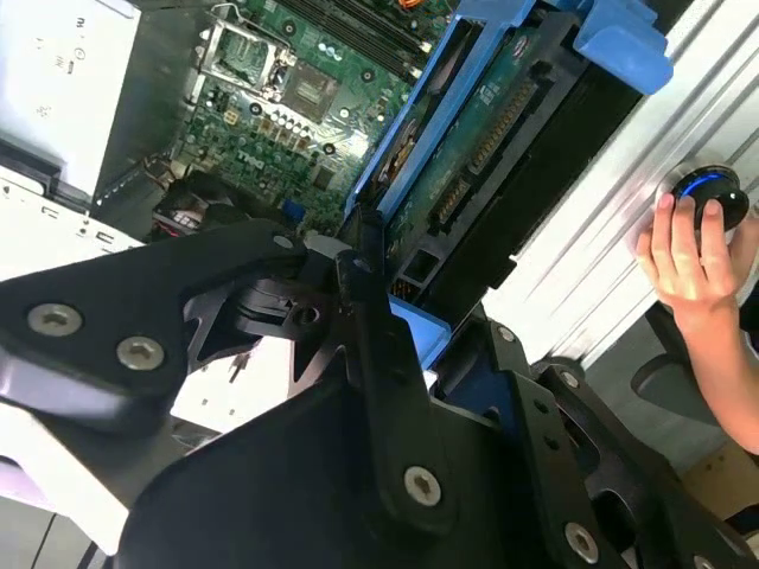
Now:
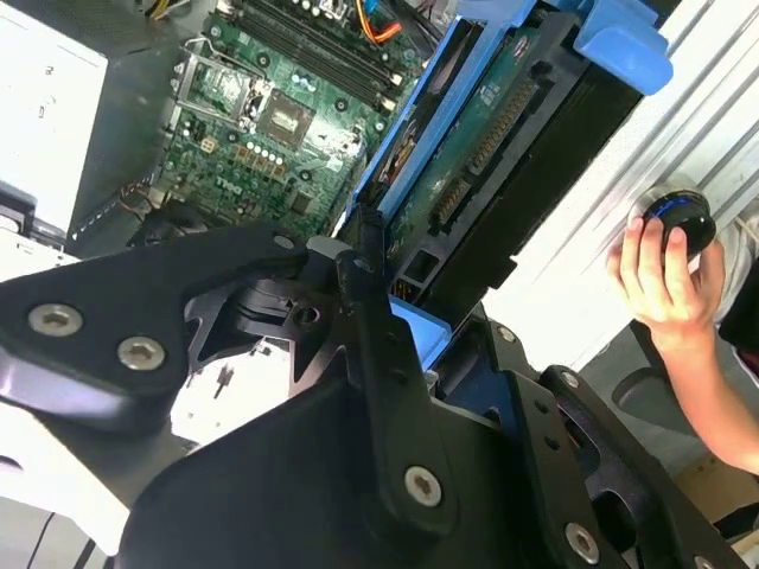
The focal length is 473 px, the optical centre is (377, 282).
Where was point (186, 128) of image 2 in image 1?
[209, 99]
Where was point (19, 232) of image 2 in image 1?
[44, 195]
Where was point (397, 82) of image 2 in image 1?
[427, 50]
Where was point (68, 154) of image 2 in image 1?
[96, 113]
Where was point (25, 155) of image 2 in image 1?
[52, 115]
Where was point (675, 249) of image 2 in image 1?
[711, 221]
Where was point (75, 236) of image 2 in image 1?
[99, 202]
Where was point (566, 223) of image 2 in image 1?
[591, 200]
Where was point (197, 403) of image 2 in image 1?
[212, 388]
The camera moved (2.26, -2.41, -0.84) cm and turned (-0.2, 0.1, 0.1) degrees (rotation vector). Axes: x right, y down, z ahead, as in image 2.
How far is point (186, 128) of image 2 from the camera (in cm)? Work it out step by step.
In image 1: (209, 99)
Lens distortion: small
Without the rotation = (209, 99) rotated by (0.2, -0.1, -0.1) degrees = (208, 97)
Parallax in y = 97 − 128 = -31 px
Pixels from centre = 97 − 282 = -185 px
Depth = (focal length × move down − pixels from centre × move ahead) / parallax = (473 × (-2.41) − (-185) × (-0.84)) / (-31) = (-1139.93 − 155.4) / (-31) = -1295.33 / (-31) = 41.8 cm
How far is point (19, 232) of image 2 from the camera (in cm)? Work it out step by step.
In image 1: (44, 195)
Lens distortion: small
Without the rotation = (44, 195) rotated by (0.2, -0.1, -0.1) degrees = (42, 194)
Parallax in y = 194 − 232 = -38 px
Pixels from centre = 194 − 282 = -88 px
Depth = (focal length × move down − pixels from centre × move ahead) / parallax = (473 × (-2.41) − (-88) × (-0.84)) / (-38) = (-1139.93 − 73.92) / (-38) = -1213.85 / (-38) = 31.9 cm
